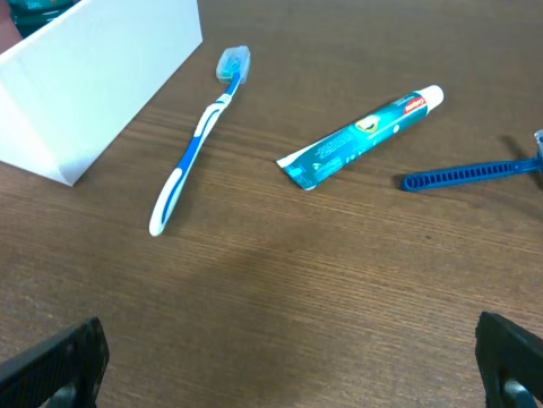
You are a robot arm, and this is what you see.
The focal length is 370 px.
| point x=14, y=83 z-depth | 18.7 centimetres |
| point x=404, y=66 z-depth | 33.6 centimetres |
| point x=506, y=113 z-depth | 29.9 centimetres |
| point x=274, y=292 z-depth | 20.9 centimetres |
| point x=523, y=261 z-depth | 22.2 centimetres |
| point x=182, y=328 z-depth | 19.8 centimetres |
